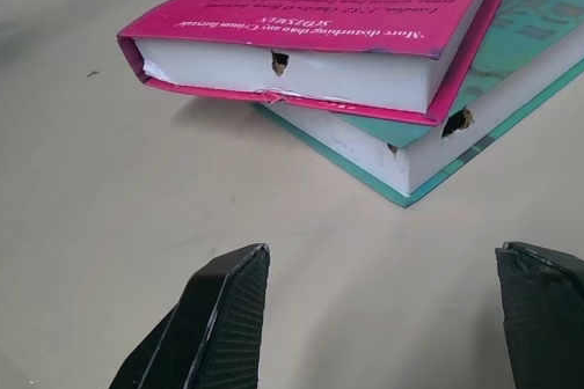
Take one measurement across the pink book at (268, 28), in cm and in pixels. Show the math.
Actual size ≈ 16.2 cm
Endpoints: (125, 28), (486, 28)
Apparent size = 486 - 125 = 361 px
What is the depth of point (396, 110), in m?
0.164
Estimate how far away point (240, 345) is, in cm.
7.6
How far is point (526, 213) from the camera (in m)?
0.157
